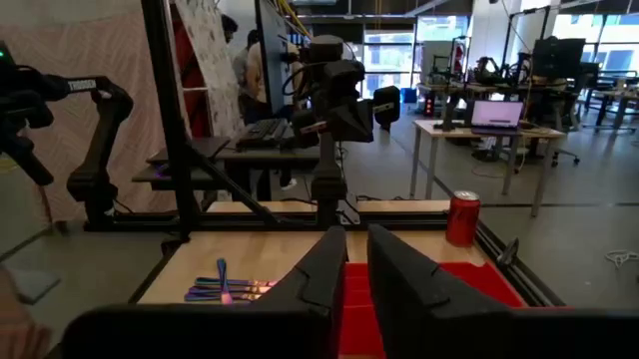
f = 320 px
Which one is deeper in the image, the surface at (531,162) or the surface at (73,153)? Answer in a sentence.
The surface at (531,162) is further away.
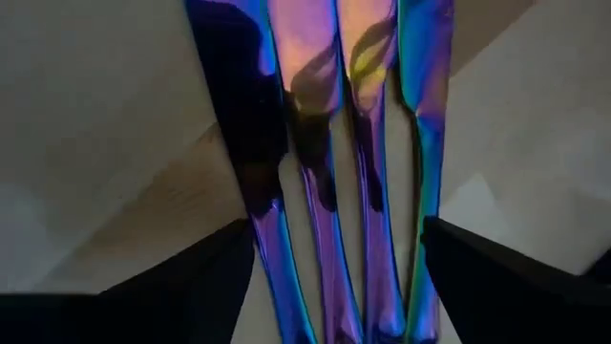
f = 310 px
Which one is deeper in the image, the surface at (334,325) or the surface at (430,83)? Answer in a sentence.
The surface at (334,325) is further away.
